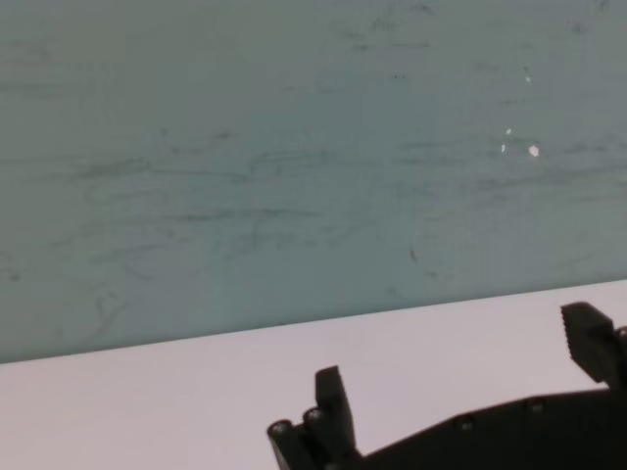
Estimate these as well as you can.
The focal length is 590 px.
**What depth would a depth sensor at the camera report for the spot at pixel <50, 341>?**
48.1 centimetres

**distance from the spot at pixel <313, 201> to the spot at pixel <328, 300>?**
8.7 centimetres

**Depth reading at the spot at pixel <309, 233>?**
48.4 centimetres

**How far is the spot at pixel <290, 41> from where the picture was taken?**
44.1 centimetres

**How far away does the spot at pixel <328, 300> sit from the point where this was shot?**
50.2 centimetres

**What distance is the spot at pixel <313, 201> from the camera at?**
47.7 centimetres

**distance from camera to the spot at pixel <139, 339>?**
49.0 centimetres

